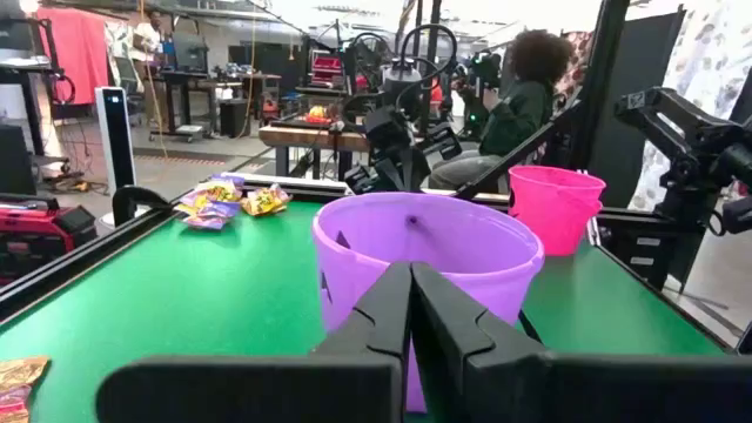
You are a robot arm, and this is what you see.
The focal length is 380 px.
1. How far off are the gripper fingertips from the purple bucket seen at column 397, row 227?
About 27.5 cm straight-line.
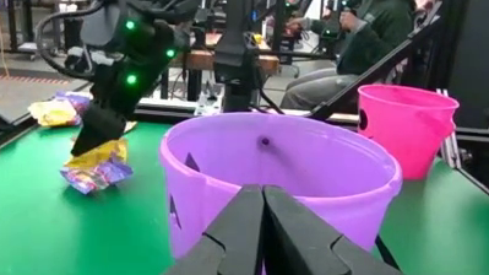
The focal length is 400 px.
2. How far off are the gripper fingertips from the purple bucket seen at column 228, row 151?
About 26.8 cm straight-line.
